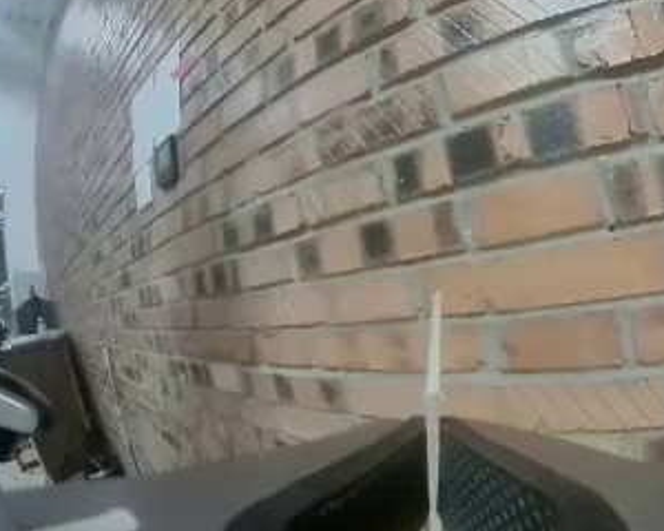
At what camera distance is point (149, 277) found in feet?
2.756

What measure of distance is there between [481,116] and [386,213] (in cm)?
13.5

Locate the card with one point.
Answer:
(437, 388)

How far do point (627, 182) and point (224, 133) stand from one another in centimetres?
54.7

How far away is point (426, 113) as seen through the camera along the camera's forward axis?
11.58 inches

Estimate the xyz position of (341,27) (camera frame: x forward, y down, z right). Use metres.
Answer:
(0.353, -0.279, -0.003)

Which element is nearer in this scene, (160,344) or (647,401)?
(647,401)

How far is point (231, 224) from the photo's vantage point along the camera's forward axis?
0.540m

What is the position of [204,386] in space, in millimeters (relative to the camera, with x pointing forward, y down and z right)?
(707, 249, -275)

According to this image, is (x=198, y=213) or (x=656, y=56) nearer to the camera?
(x=656, y=56)

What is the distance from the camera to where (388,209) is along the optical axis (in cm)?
33.7

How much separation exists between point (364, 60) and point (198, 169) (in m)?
0.382

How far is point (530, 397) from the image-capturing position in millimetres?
259

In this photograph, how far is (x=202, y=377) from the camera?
2.311ft

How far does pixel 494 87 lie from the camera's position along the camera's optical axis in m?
0.245

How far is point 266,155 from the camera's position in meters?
0.462

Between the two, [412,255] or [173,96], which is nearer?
[412,255]

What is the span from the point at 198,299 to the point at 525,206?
0.597 meters
